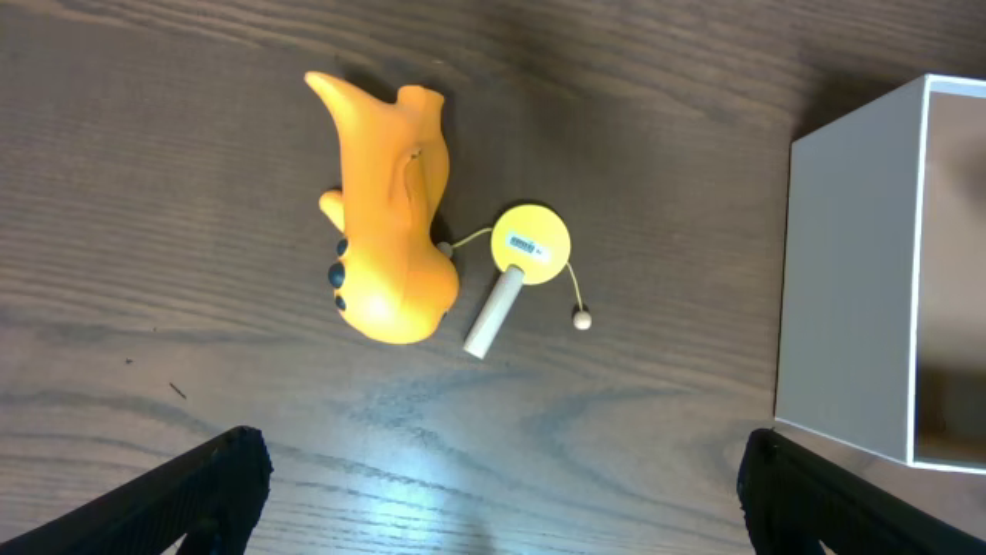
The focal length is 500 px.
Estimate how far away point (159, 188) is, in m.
0.311
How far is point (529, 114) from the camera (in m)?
0.328
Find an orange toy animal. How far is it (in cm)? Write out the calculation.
Location: (392, 275)
Edges: (375, 100), (396, 342)
Apparent size = sqrt((396 - 375)^2 + (342 - 100)^2) = 243 px
Actual size ≈ 12.9 cm
Depth = focal length * actual size / apparent size = 500 * 12.9 / 243 = 26.5 cm
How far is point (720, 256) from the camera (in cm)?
33.0
